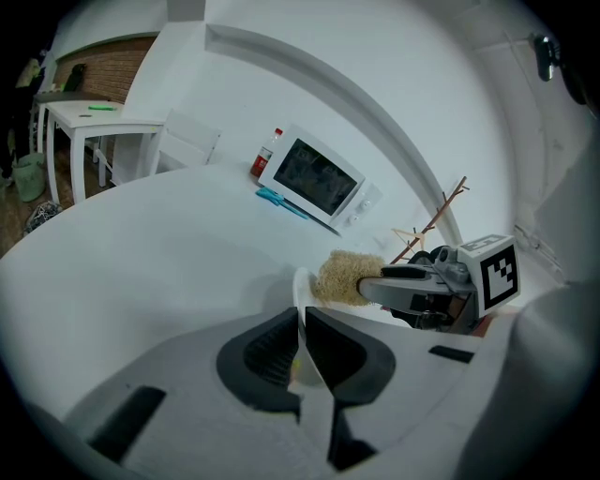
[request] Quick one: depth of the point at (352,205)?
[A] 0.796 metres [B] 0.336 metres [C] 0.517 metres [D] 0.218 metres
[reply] [C]
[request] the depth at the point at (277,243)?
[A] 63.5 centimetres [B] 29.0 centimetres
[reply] [B]
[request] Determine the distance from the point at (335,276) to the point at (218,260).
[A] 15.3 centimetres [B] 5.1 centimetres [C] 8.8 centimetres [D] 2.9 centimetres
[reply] [A]
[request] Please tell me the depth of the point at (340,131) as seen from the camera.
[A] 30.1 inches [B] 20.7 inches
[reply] [A]
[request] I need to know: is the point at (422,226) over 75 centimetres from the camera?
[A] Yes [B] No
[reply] [A]
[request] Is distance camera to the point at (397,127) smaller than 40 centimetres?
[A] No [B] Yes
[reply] [A]
